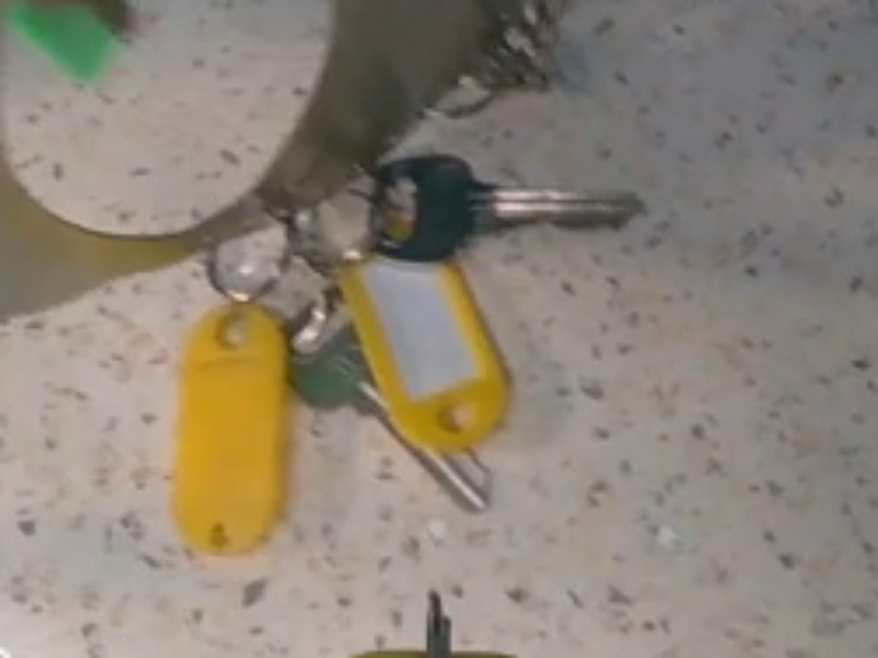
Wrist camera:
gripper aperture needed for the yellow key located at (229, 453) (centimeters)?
2.1 cm
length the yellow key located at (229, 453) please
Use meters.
0.048 m
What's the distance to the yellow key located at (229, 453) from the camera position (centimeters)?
25.7 cm
